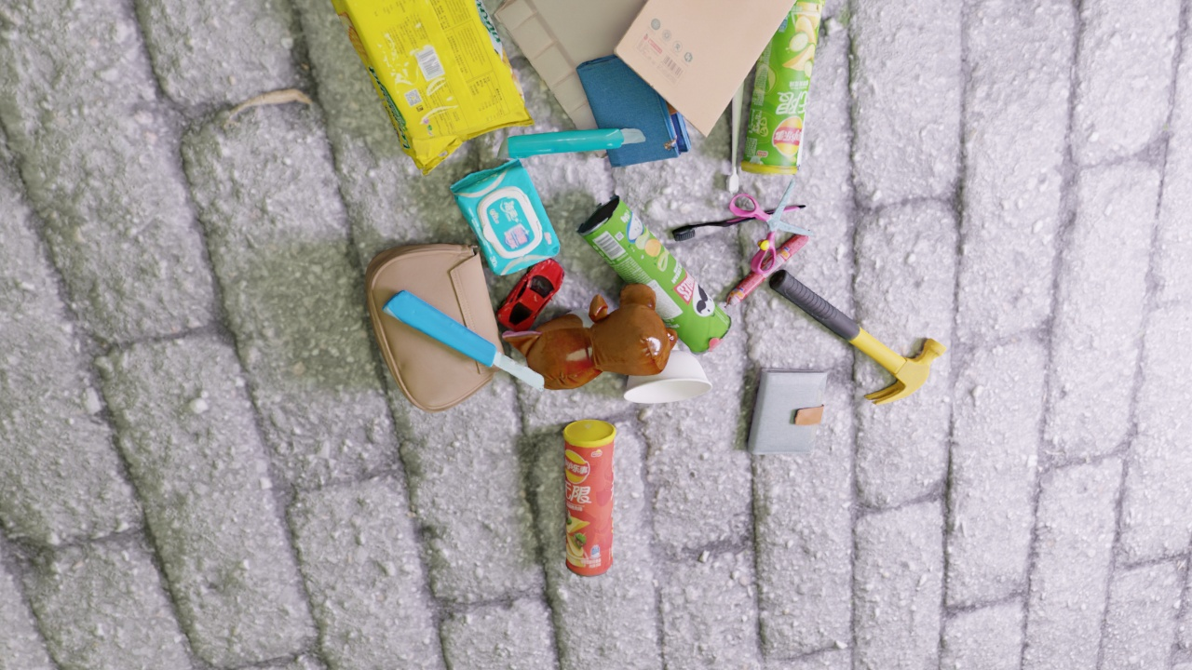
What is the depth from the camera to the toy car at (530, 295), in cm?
109.7
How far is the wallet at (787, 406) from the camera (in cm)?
123.7
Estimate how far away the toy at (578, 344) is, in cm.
107.9
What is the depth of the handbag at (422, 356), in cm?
105.0
